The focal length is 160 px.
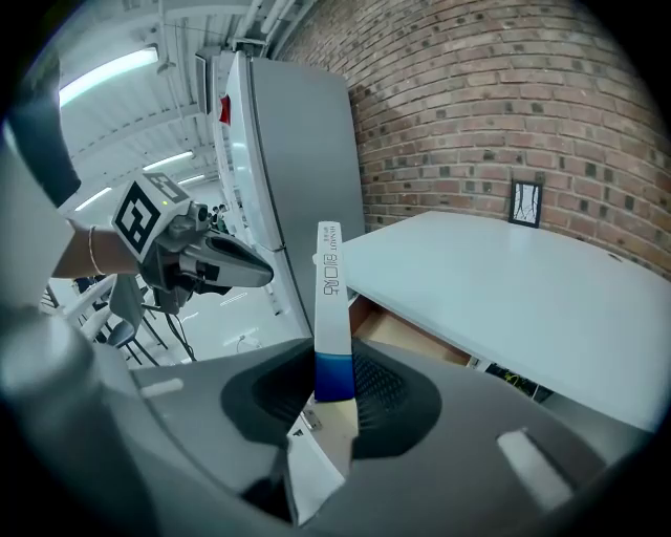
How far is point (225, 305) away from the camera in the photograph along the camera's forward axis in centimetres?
142.3

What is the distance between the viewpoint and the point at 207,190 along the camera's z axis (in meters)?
3.468

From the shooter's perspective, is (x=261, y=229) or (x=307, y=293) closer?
(x=261, y=229)

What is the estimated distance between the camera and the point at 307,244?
2.336 ft

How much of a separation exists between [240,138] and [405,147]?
0.700 m

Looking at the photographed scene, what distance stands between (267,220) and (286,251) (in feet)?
0.492

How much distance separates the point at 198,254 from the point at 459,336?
0.331 m

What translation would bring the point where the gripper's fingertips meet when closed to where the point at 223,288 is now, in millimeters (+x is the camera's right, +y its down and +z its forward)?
(-136, -21, 72)

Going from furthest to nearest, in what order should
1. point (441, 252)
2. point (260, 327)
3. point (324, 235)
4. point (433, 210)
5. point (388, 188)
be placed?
point (260, 327), point (388, 188), point (433, 210), point (441, 252), point (324, 235)

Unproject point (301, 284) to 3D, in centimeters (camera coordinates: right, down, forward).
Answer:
(-16.0, 9.8, 74.9)

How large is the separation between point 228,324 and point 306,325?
872 millimetres

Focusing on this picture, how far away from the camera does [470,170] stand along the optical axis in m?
0.427

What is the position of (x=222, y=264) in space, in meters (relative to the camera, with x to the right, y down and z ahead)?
(-0.120, 0.000, 0.149)

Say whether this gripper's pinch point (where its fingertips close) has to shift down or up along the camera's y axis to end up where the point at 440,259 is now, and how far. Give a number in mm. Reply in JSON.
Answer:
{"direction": "up", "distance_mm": 61}

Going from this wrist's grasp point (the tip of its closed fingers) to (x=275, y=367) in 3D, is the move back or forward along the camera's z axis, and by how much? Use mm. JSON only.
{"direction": "back", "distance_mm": 45}

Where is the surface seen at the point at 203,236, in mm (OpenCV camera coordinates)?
(-165, -35, 165)

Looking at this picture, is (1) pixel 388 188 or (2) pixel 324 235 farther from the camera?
(1) pixel 388 188

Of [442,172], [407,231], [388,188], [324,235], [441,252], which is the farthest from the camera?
[388,188]

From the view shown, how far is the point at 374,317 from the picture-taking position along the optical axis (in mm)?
442

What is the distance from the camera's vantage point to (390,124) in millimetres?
576

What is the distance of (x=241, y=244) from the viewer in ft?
0.693

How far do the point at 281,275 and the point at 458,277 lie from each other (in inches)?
25.11

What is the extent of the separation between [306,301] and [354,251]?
547 millimetres

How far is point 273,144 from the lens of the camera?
0.489 m

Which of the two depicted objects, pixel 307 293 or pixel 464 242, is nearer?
pixel 464 242

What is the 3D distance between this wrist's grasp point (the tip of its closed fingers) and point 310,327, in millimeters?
819

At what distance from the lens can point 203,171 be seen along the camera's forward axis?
121.75 inches
